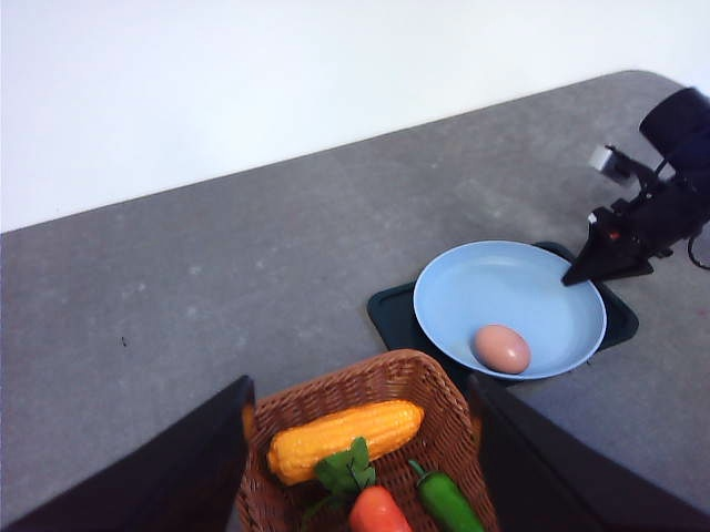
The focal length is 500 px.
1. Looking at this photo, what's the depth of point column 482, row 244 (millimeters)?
I'd say 643 millimeters.
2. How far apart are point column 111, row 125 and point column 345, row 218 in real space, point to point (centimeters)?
It comes to 34.9 centimeters.
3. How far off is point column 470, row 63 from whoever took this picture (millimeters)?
Somewhere near 910 millimeters.
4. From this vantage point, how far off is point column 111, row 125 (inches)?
Estimated at 27.7 inches.
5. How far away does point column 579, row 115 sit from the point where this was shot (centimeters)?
95.3 centimeters.
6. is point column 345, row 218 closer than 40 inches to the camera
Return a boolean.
True
